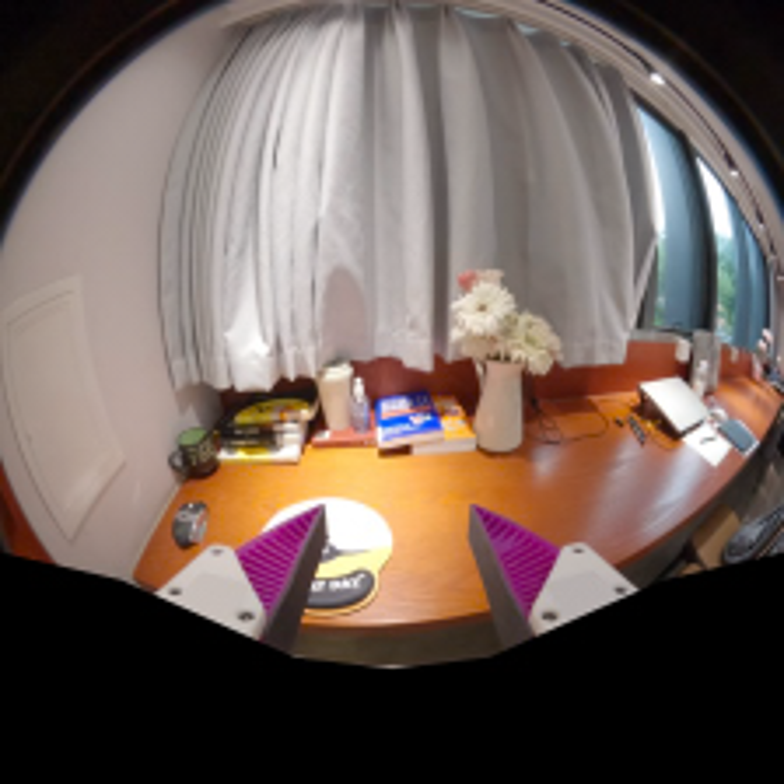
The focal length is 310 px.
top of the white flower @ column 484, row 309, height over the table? 37.1 cm
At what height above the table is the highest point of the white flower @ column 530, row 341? 31.3 cm
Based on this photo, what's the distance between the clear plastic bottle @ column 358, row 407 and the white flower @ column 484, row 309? 36.0 cm
